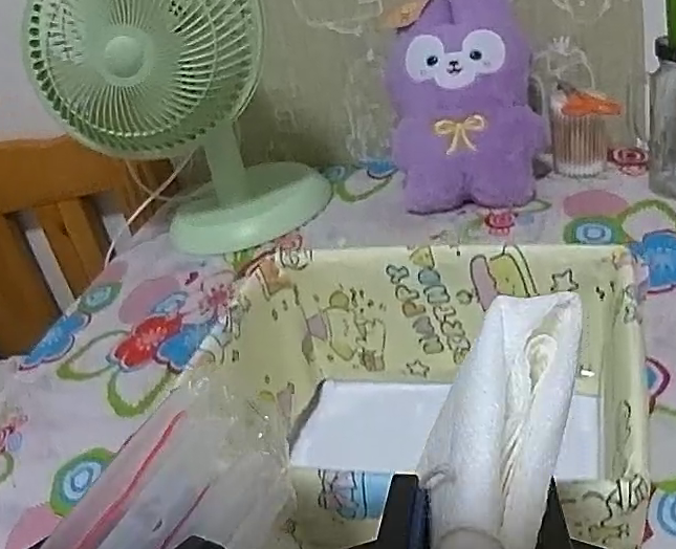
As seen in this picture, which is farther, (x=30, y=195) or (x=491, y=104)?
(x=30, y=195)

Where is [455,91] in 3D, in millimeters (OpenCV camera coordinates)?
(99, -164, 552)

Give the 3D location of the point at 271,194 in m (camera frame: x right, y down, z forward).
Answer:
(-0.068, -0.081, 0.653)

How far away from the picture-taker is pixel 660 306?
15.72 inches

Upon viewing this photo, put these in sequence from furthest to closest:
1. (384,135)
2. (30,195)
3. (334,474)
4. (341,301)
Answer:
(30,195) > (384,135) > (341,301) > (334,474)

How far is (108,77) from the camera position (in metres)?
0.489

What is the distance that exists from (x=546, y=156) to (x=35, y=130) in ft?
2.207

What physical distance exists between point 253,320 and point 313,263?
0.046 metres

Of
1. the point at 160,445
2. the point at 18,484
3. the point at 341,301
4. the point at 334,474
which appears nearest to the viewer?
the point at 160,445

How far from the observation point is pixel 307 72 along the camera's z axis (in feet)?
2.293

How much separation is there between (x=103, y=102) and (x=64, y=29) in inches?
2.92

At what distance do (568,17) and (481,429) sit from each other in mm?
612

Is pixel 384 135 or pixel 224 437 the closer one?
pixel 224 437

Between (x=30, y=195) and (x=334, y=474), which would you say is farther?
(x=30, y=195)

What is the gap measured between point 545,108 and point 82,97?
1.407 ft

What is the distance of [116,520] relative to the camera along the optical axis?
0.126 meters

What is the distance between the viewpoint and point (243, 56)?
0.505 metres

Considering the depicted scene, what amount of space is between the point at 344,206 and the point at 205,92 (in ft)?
0.644

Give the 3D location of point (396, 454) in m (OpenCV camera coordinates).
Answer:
(0.030, 0.096, 0.335)

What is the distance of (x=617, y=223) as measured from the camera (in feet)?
1.652

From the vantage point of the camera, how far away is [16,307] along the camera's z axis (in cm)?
98.3

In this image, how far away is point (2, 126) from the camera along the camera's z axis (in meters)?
0.833

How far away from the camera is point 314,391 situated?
38.4cm
